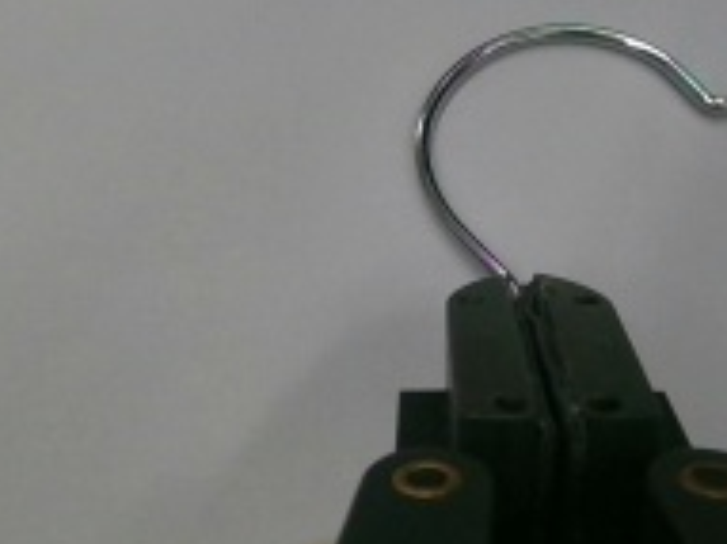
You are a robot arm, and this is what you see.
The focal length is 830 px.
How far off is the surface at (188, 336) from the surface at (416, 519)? Approx. 64 millimetres
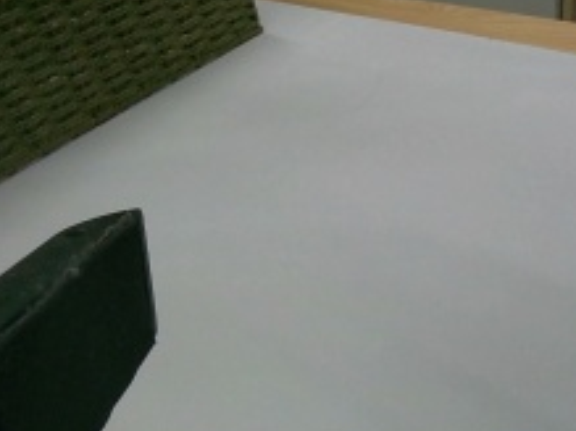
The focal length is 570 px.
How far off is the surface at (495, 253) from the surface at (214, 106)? Approx. 274 millimetres
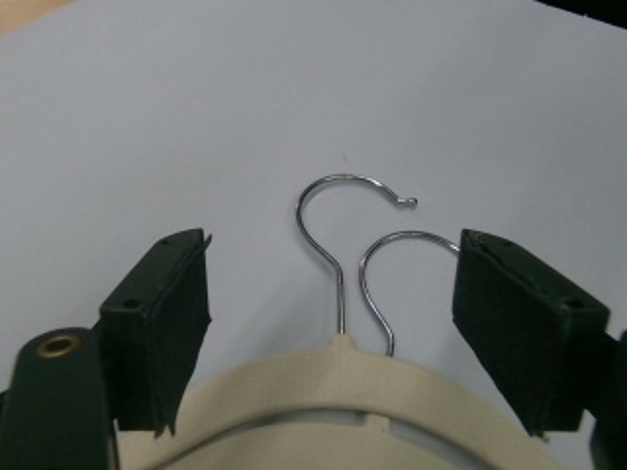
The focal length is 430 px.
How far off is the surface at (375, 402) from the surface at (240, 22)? Approx. 239 millimetres
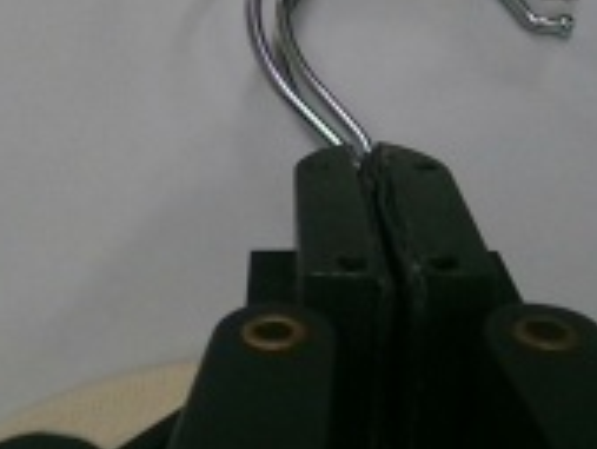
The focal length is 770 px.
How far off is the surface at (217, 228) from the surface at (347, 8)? Approx. 48 millimetres
